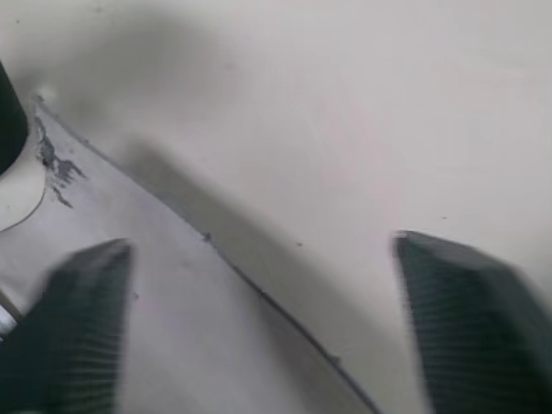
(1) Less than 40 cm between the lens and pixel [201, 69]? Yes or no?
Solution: Yes.
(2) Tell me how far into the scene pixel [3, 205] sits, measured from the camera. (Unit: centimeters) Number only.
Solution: 21.0
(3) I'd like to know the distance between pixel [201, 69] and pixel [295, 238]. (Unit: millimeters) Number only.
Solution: 101
